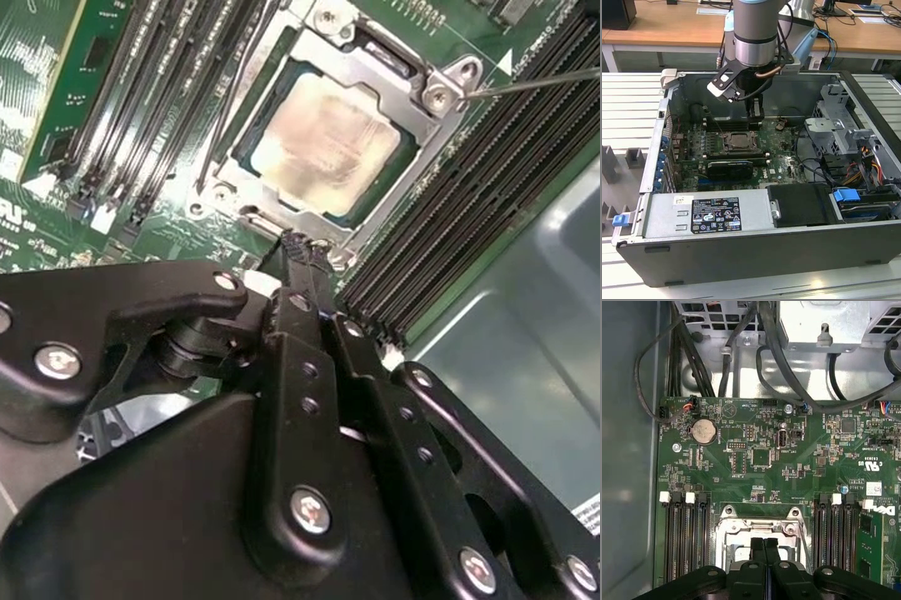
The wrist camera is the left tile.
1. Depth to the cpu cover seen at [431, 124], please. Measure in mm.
Its depth is about 176mm.
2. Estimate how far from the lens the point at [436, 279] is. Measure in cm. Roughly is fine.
The point at [436, 279] sits about 22cm away.
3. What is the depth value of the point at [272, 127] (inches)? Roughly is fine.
Somewhere near 7in.
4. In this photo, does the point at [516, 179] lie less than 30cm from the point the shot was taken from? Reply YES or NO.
YES.
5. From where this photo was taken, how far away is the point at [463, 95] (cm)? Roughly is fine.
I'd estimate 17cm.
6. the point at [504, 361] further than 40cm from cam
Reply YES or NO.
NO.
